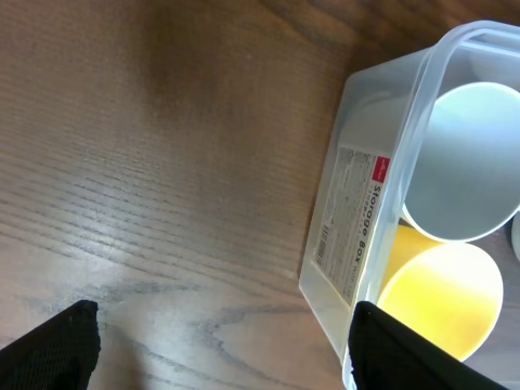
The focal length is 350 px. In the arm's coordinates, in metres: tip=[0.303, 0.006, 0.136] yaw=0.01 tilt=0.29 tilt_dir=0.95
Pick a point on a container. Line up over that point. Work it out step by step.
Container: at (494, 52)
Where the gripper would land: (180, 197)
Error right in the image ≈ 0.131 m
Error up in the image ≈ 0.082 m
Image right, in the arm's axes = (cos(yaw), sin(yaw)) = (cos(0.01), sin(0.01)) = (1.000, 0.010)
Image up, in the arm's axes = (-sin(yaw), cos(yaw)) = (-0.010, 1.000)
Move = error right × image right + error up × image up = 0.131 × (1.000, 0.010) + 0.082 × (-0.010, 1.000) = (0.130, 0.083) m
New position = tip + move = (0.303, 0.006) + (0.130, 0.083) = (0.433, 0.089) m
Length of the move = √(0.130² + 0.083²) = 0.154 m
Already lined up (within 0.02 m)? 0.154 ≥ 0.02, so no
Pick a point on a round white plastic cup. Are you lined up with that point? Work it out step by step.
Round white plastic cup: at (475, 171)
Where the gripper would land: (180, 197)
Error right in the image ≈ 0.163 m
Error up in the image ≈ 0.024 m
Image right, in the arm's axes = (cos(yaw), sin(yaw)) = (cos(0.01), sin(0.01)) = (1.000, 0.010)
Image up, in the arm's axes = (-sin(yaw), cos(yaw)) = (-0.010, 1.000)
Move = error right × image right + error up × image up = 0.163 × (1.000, 0.010) + 0.024 × (-0.010, 1.000) = (0.163, 0.026) m
New position = tip + move = (0.303, 0.006) + (0.163, 0.026) = (0.466, 0.032) m
Length of the move = √(0.163² + 0.026²) = 0.165 m
Lined up (within 0.02 m)? 0.165 ≥ 0.02, so no
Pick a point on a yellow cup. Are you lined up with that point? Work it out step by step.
Yellow cup: at (441, 290)
Where the gripper would land: (180, 197)
Error right in the image ≈ 0.146 m
Error up in the image ≈ -0.044 m
Image right, in the arm's axes = (cos(yaw), sin(yaw)) = (cos(0.01), sin(0.01)) = (1.000, 0.010)
Image up, in the arm's axes = (-sin(yaw), cos(yaw)) = (-0.010, 1.000)
Move = error right × image right + error up × image up = 0.146 × (1.000, 0.010) + (-0.044) × (-0.010, 1.000) = (0.146, -0.043) m
New position = tip + move = (0.303, 0.006) + (0.146, -0.043) = (0.449, -0.037) m
Length of the move = √(0.146² + (-0.043)²) = 0.152 m
Lined up (within 0.02 m)? 0.152 ≥ 0.02, so no
